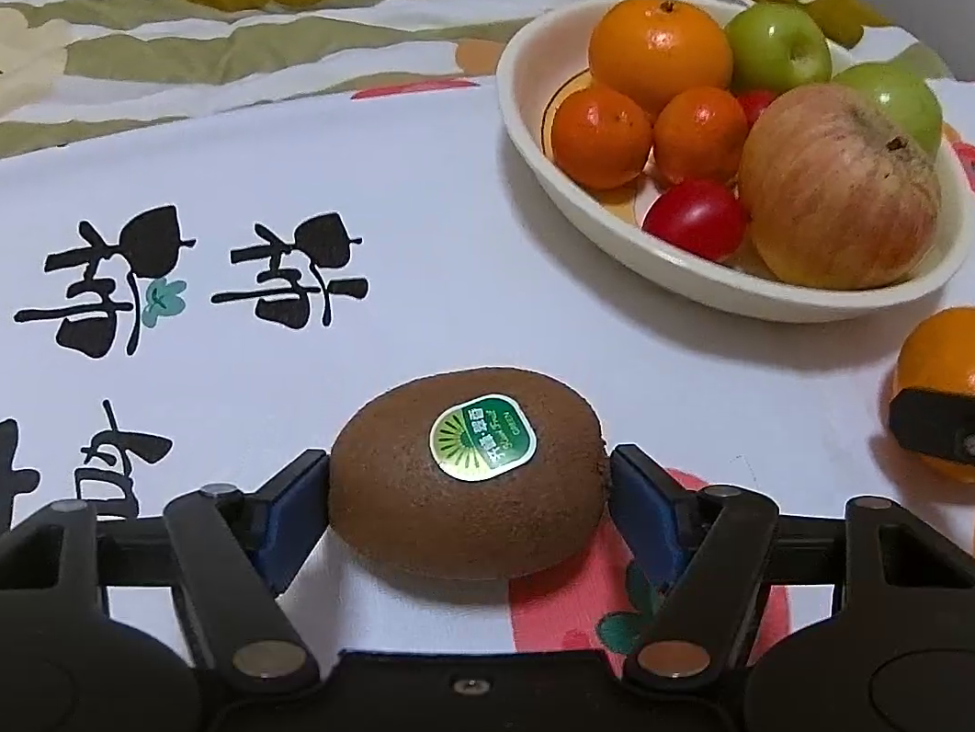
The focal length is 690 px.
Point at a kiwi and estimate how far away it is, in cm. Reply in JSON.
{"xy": [469, 474], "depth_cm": 13.3}
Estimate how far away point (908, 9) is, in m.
0.89
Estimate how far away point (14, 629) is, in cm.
5.7
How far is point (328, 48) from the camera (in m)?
0.66
